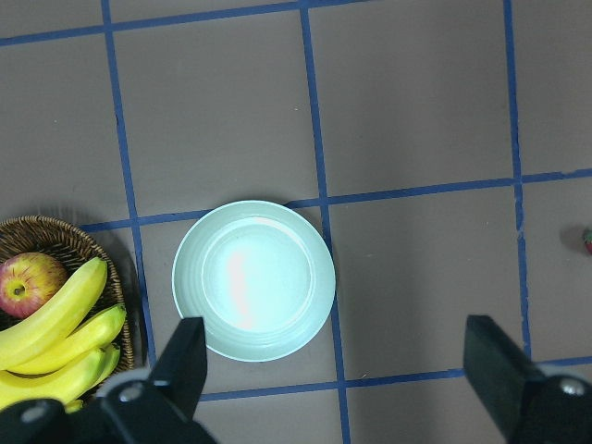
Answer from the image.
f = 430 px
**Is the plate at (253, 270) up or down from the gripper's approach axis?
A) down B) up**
A) down

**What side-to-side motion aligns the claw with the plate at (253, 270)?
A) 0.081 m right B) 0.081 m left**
B) 0.081 m left

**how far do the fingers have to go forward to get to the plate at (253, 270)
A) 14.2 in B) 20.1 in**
A) 14.2 in

